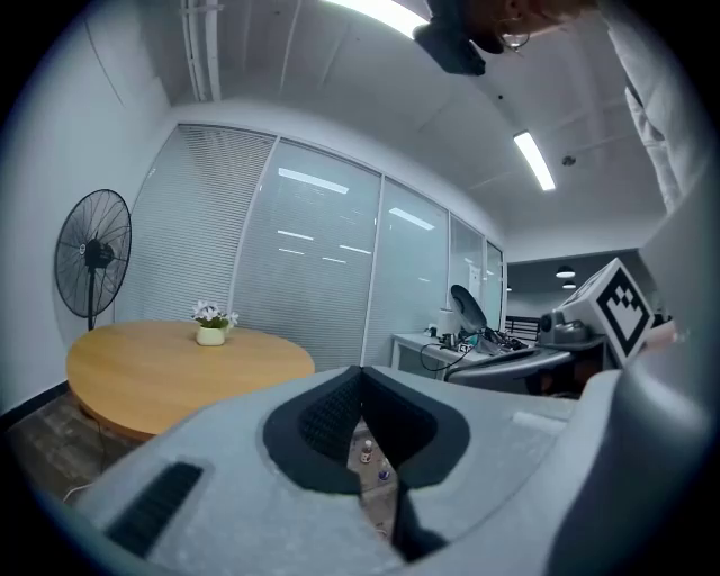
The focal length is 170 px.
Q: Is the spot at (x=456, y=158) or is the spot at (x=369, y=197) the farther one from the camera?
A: The spot at (x=456, y=158).
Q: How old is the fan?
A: I can't tell the fan's age from a photo.
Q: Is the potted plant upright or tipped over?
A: The potted plant is standing upright.
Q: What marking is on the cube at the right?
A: It has a black-and-white pixelated square marker on its face.
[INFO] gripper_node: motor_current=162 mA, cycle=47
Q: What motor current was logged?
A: The logged motor current was 162 mA.
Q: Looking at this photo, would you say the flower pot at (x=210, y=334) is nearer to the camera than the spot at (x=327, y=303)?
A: Yes.
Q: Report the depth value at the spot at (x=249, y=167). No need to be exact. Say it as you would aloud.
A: One hundred eight centimetres.
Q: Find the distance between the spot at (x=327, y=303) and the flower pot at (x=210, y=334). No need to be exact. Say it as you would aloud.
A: Eighty-six centimetres.
